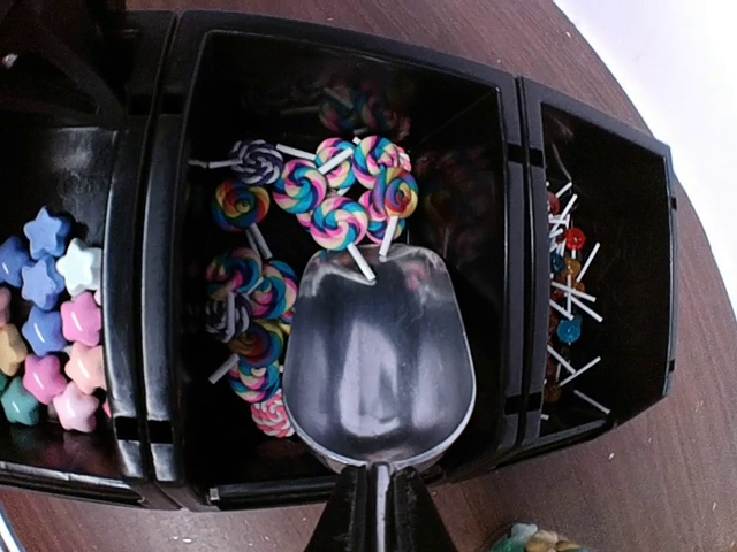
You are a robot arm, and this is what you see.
In this image, the depth of the spot at pixel (138, 488) is roughly 9.1 cm.
Given the spot at pixel (258, 240) and the spot at pixel (579, 307), the farther one from the lens is the spot at pixel (579, 307).
Depth comparison of the spot at pixel (141, 308) and the spot at pixel (653, 288): the farther is the spot at pixel (653, 288).
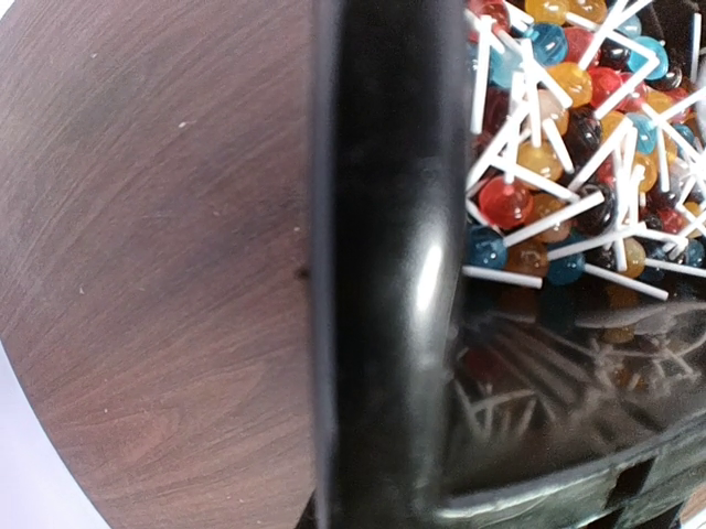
In this image, the depth of the spot at pixel (46, 233) is roughly 19.9 cm.
Given the spot at pixel (216, 58) and the spot at pixel (178, 435), the farther one from the lens is the spot at pixel (178, 435).
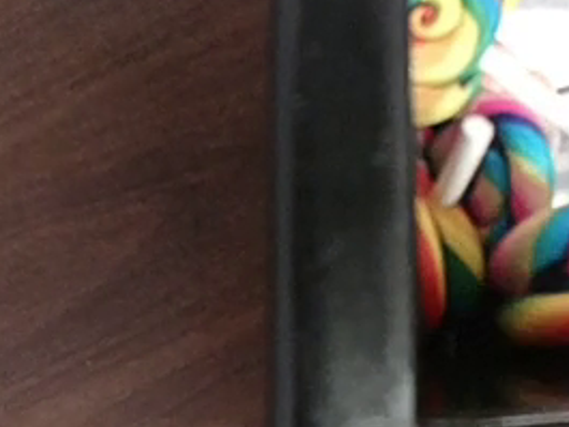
In this image, the depth of the spot at pixel (121, 305) is roughly 18.7 cm.
Given the spot at pixel (106, 378) and the spot at pixel (439, 76), the farther one from the lens is the spot at pixel (106, 378).
